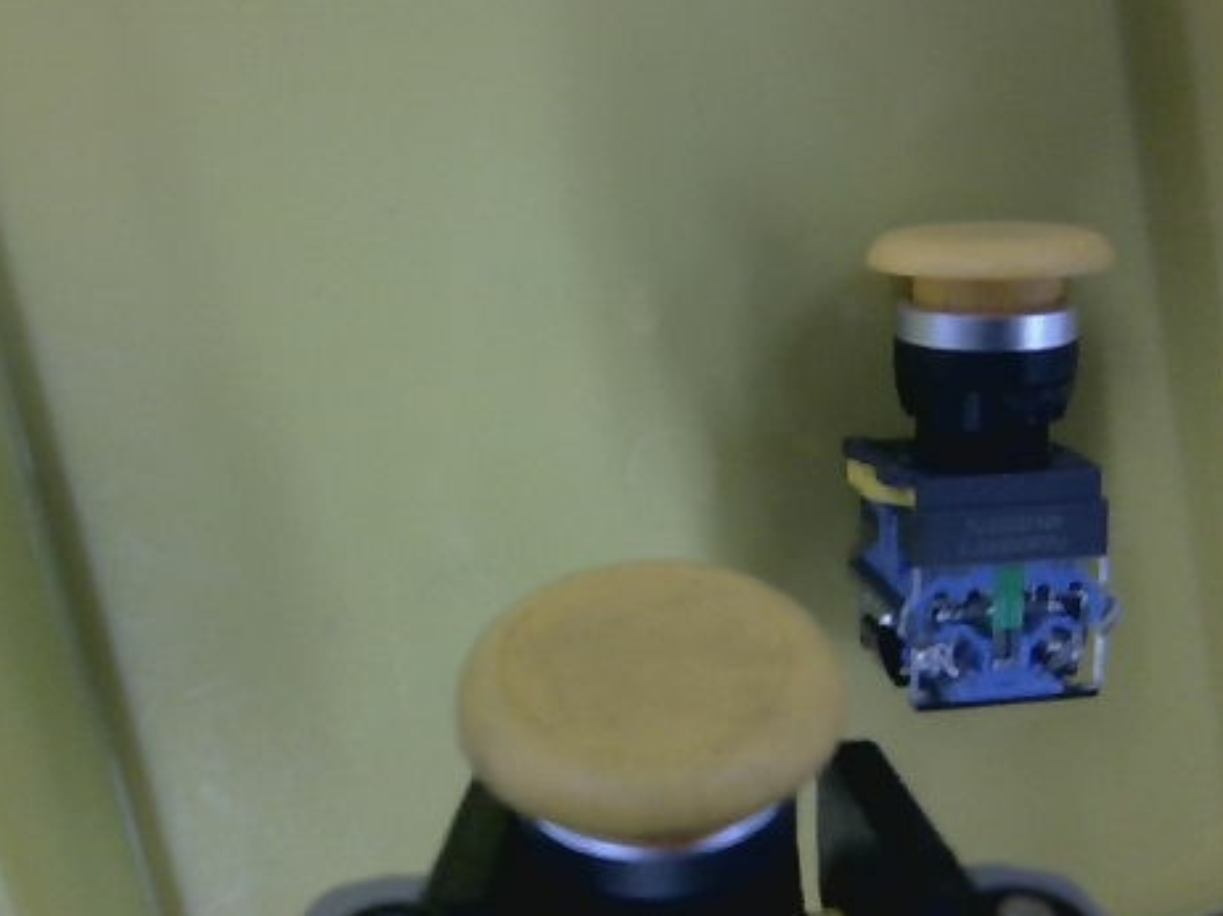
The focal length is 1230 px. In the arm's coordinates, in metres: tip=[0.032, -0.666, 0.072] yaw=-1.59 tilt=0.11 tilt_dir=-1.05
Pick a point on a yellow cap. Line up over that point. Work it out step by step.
Yellow cap: pixel (652, 700)
Where the gripper would land: (675, 811)
Offset right in the picture ≈ -0.006 m
Offset up in the picture ≈ 0.026 m
Picture right, in the arm's axes = (cos(yaw), sin(yaw)) = (cos(-1.59), sin(-1.59)) = (-0.019, -1.000)
Picture up, in the arm's axes = (-sin(yaw), cos(yaw)) = (1.000, -0.019)
Move = offset right * picture right + offset up * picture up = -0.006 * (-0.019, -1.000) + 0.026 * (1.000, -0.019) = (0.026, 0.006) m
Target = tip + move = (0.032, -0.666) + (0.026, 0.006) = (0.058, -0.660) m
Length of the move = sqrt(0.026^2 + 0.006^2) = 0.027 m
Lined up before moving (within 0.02 m)? 0.027 >= 0.02, so no
